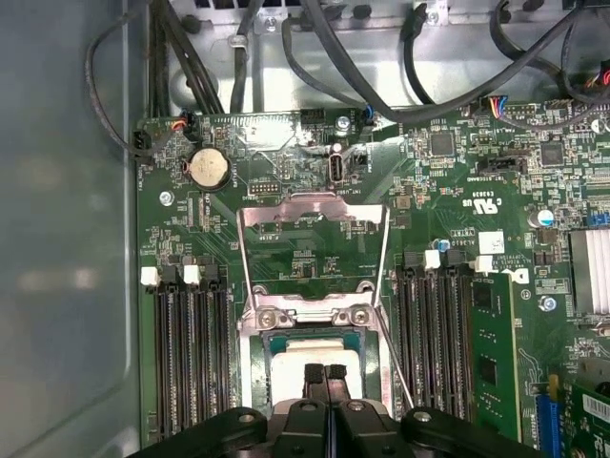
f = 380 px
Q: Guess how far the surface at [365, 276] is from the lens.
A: 195 millimetres.
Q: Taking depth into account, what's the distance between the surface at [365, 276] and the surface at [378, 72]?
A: 116 millimetres.
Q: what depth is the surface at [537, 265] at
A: 194 millimetres.
